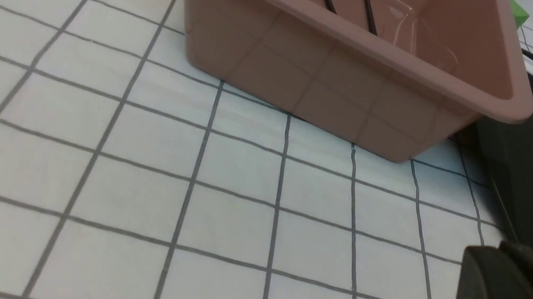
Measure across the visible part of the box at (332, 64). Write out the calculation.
Real size ≈ 21.2 cm
Opposite edges: (192, 64), (523, 64)
Size in the image = 523 - 192 = 331 px
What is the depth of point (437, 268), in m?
0.287
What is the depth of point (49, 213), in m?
0.210
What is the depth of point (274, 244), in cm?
24.9
